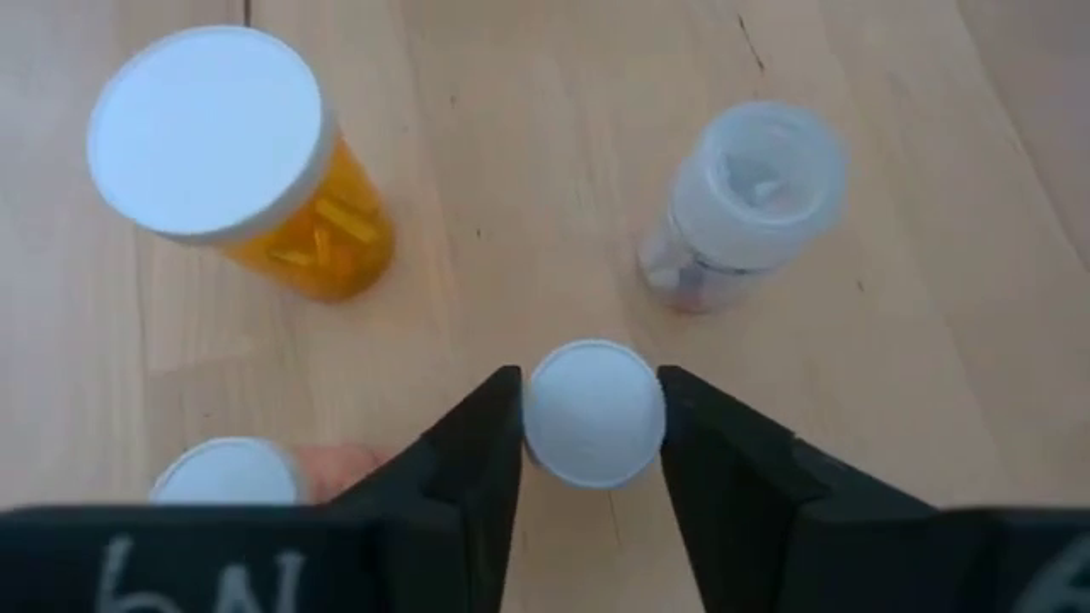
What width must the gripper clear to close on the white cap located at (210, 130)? 4.5 centimeters
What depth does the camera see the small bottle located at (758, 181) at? I'd estimate 11.0 centimeters.
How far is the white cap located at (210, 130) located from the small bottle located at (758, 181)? About 10.7 centimeters, straight-line.
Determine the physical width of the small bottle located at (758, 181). I'd put it at 2.9 centimeters.
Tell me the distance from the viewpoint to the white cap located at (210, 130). That's 10.4 centimeters.
